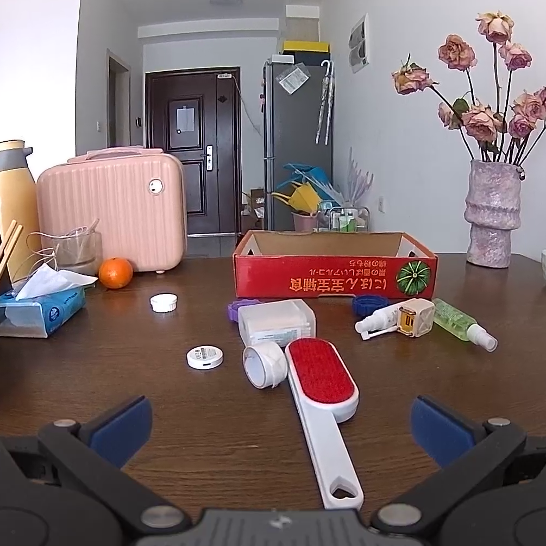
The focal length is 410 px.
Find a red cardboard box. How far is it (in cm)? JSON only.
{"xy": [274, 266], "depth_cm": 62.8}
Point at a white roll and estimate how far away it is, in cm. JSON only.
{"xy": [264, 362], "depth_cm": 38.0}
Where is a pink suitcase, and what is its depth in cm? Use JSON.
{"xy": [129, 187], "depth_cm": 70.8}
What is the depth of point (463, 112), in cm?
69.2
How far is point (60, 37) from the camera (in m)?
2.209
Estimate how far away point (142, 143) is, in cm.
449.8
